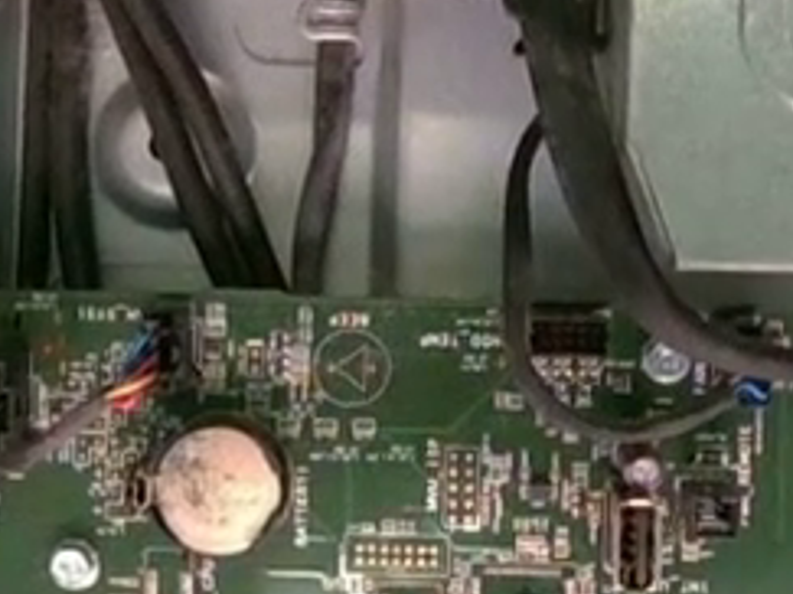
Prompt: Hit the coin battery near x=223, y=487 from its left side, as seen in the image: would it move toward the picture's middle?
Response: Yes.

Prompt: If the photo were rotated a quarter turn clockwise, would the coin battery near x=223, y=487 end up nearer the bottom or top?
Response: Top.

